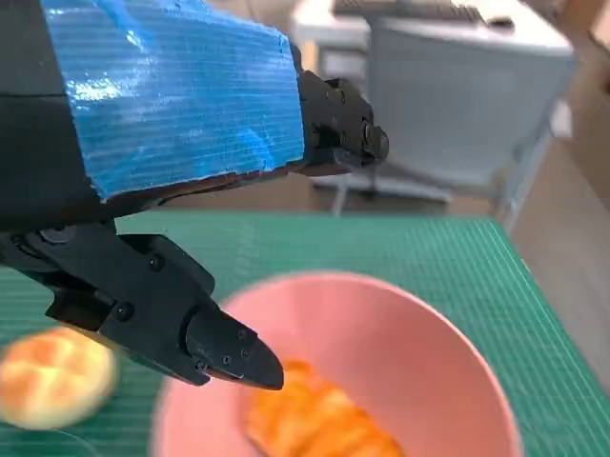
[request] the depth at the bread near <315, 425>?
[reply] 24.1 centimetres
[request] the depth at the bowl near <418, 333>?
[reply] 27.7 centimetres
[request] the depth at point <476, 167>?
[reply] 102.9 centimetres
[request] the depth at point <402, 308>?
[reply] 28.1 centimetres
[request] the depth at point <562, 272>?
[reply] 140.3 centimetres
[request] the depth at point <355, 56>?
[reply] 103.8 centimetres
